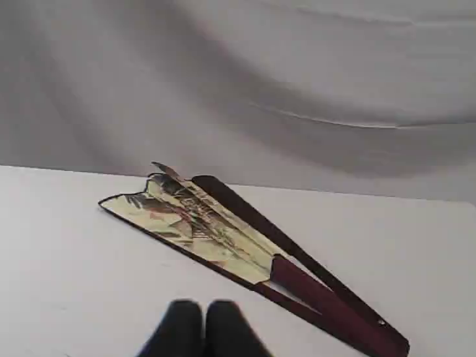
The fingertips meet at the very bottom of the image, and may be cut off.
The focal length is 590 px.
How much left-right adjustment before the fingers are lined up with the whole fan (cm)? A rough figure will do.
Right 5 cm
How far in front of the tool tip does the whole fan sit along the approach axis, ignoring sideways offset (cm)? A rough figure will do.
About 38 cm
